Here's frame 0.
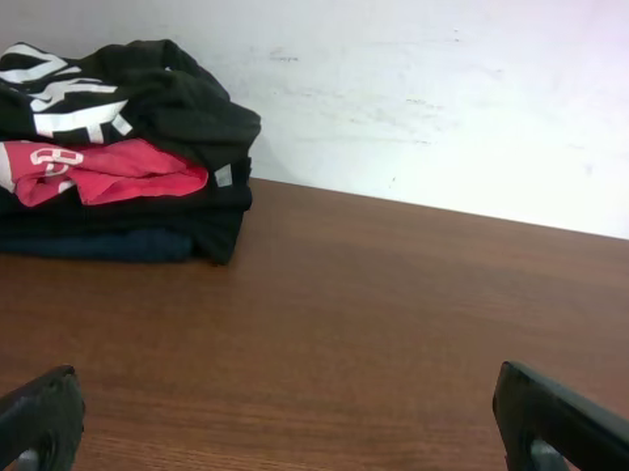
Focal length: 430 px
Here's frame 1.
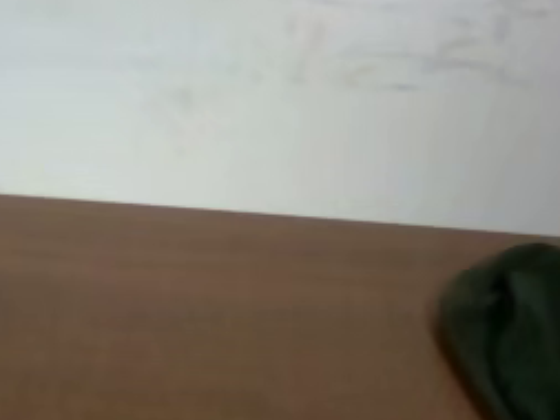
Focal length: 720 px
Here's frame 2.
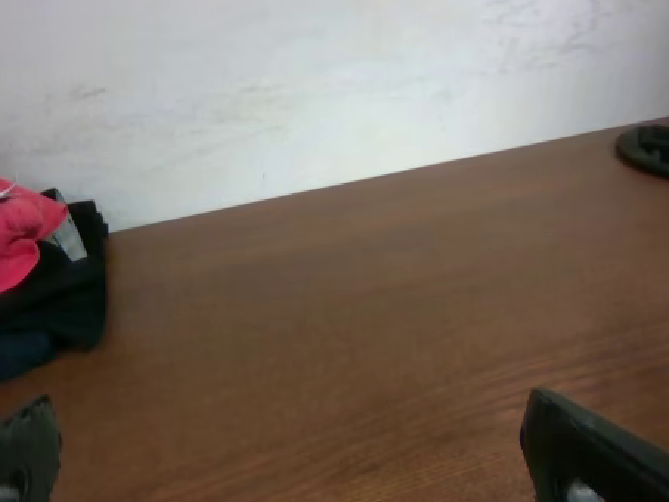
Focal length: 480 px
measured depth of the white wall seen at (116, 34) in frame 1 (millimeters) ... 575
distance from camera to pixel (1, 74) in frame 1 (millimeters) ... 584
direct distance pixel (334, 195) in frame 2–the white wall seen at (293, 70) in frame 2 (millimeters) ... 165
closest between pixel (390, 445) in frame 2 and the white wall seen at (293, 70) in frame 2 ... pixel (390, 445) in frame 2
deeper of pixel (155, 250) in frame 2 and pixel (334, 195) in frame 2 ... pixel (334, 195) in frame 2
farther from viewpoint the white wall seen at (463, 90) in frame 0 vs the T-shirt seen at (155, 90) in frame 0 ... white wall
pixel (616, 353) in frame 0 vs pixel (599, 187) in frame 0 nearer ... pixel (616, 353) in frame 0
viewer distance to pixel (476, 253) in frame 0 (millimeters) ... 544
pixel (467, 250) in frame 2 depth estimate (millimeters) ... 495
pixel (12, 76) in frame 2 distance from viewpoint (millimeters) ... 474
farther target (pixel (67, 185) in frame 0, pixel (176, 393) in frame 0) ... pixel (67, 185) in frame 0
